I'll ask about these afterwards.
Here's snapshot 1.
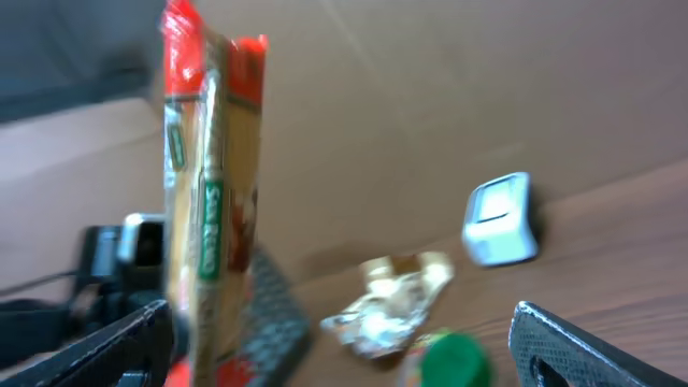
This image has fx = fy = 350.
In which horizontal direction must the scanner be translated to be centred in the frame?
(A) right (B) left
B
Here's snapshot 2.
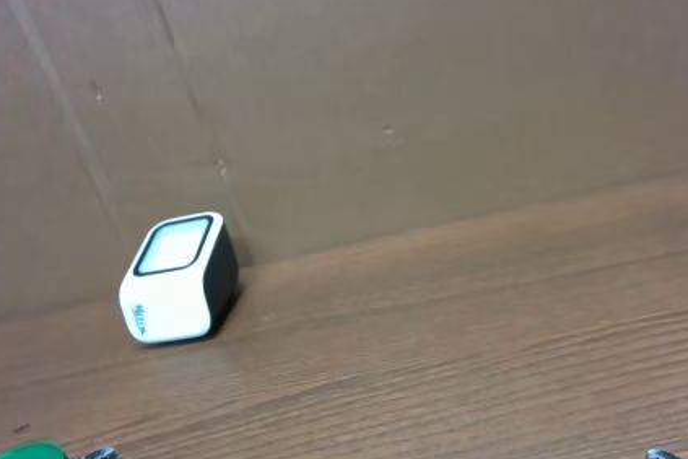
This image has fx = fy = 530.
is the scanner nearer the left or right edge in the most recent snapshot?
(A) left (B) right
A
